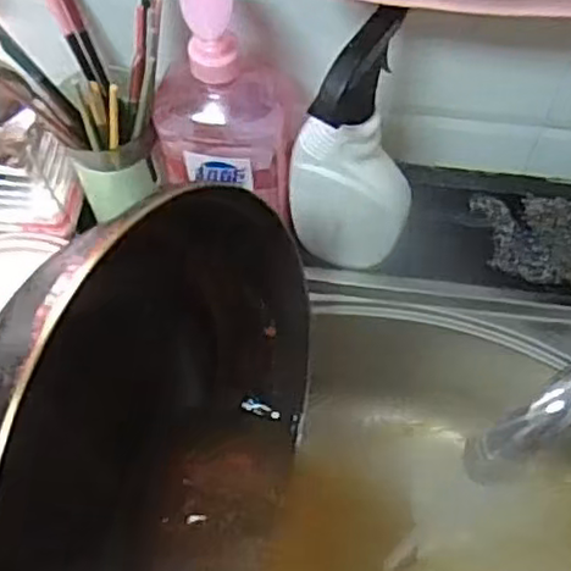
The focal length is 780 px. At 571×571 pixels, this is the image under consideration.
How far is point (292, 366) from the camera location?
60.2 cm

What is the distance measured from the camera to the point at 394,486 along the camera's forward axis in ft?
2.54

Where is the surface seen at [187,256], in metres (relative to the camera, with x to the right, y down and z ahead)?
(-0.069, -0.020, 0.552)

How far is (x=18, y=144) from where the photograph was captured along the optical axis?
0.58 m

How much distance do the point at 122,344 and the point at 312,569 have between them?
34.4cm

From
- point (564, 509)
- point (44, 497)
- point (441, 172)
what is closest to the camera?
point (44, 497)

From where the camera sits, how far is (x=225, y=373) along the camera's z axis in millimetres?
584

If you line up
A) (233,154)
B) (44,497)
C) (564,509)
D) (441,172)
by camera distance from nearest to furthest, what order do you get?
(44,497) → (233,154) → (441,172) → (564,509)

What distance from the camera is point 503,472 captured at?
75.5cm

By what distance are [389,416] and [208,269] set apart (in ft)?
1.07

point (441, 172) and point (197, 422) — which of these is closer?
point (197, 422)

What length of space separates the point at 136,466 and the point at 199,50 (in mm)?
289

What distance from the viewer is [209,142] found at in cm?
55.0

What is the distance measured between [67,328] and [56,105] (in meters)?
0.16

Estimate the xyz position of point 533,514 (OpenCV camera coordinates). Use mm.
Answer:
(240, 221, 745)

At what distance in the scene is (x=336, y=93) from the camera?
1.562 feet

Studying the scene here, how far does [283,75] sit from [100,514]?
33.7cm

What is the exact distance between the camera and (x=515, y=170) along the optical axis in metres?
0.66

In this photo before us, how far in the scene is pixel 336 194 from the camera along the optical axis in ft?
1.98

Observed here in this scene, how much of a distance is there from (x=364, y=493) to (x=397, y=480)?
0.04 m

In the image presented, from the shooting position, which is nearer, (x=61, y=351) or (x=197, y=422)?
(x=61, y=351)

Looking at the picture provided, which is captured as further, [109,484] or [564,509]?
[564,509]

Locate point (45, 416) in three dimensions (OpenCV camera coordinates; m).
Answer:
(-0.155, 0.085, 0.506)
